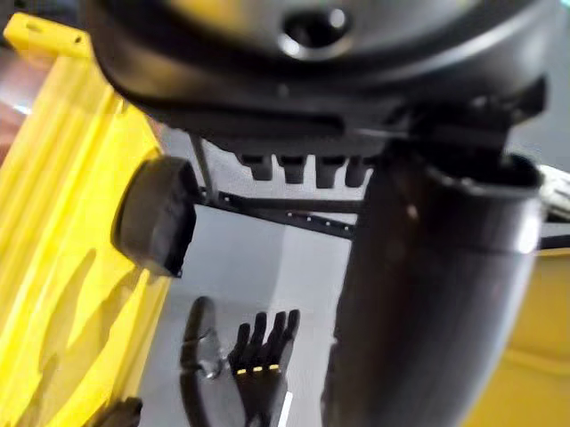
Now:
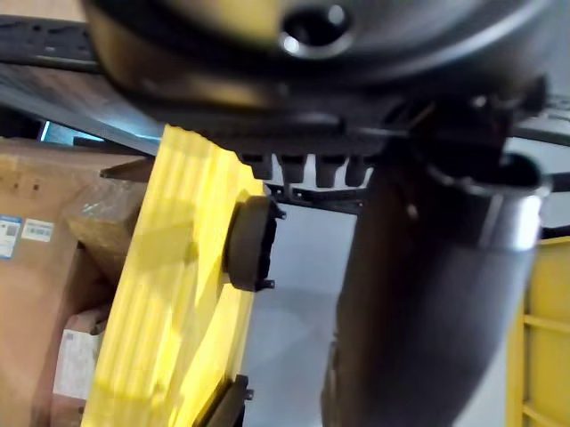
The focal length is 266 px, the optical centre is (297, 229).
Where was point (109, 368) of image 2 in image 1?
out of view
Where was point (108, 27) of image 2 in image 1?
on the gripper
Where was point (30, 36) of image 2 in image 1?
out of view
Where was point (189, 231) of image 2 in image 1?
[35, 231]
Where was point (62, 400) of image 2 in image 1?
out of view
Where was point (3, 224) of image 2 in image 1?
out of view
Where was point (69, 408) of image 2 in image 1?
out of view
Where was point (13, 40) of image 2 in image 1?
out of view
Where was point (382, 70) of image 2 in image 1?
on the gripper
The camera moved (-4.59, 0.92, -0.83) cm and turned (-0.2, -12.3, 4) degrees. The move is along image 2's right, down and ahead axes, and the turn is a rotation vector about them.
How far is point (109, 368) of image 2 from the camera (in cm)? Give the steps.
In image 1: out of view, so can't triangulate
Estimated depth ≈ 21.5 cm
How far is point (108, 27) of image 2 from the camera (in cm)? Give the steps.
In image 1: it moves with the camera, so can't triangulate
Estimated depth ≈ 3.9 cm
